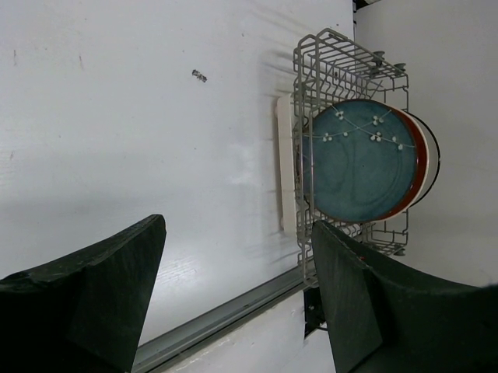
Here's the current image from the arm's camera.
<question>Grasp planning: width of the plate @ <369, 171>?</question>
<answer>20.9 centimetres</answer>
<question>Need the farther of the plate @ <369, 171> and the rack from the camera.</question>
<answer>the rack</answer>
